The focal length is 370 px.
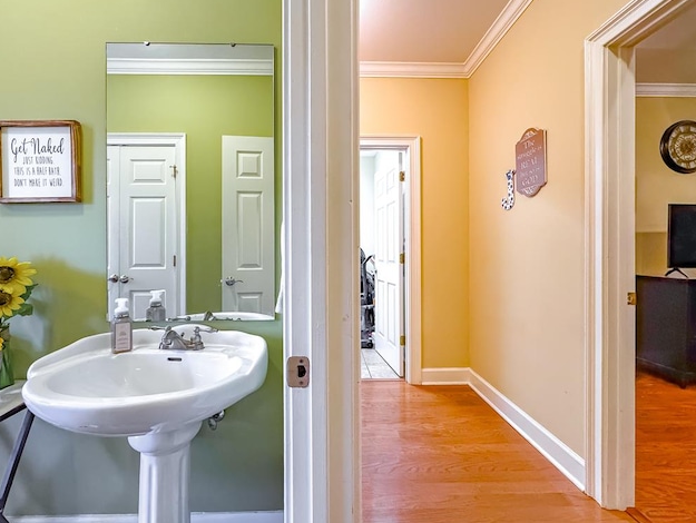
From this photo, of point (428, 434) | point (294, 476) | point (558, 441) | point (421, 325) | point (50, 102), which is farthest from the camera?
point (421, 325)

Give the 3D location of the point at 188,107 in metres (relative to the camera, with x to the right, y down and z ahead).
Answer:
(-0.58, -0.56, 1.33)

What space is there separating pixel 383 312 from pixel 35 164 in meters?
3.02

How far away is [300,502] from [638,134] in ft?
13.3

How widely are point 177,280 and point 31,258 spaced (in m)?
0.52

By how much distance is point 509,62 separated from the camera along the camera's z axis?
2302mm

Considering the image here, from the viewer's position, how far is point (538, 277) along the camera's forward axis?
2035 millimetres

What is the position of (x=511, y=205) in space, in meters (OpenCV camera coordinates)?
(1.03, -0.36, 2.31)

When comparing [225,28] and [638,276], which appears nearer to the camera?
[225,28]

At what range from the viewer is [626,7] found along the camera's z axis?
1.41m

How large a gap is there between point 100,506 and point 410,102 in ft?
9.89

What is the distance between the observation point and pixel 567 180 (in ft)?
5.89

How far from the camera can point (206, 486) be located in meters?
1.36

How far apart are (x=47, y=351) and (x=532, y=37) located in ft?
9.00

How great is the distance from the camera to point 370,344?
4318 millimetres

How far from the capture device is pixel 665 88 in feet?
10.6

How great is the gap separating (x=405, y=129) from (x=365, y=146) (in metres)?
0.35

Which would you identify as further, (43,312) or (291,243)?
(43,312)

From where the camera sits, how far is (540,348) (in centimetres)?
201

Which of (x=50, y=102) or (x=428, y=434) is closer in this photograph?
(x=50, y=102)

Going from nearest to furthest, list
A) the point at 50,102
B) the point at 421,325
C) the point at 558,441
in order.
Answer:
the point at 50,102 → the point at 558,441 → the point at 421,325

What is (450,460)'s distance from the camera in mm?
1920

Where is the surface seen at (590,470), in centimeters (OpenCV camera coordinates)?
(107, 92, 161)
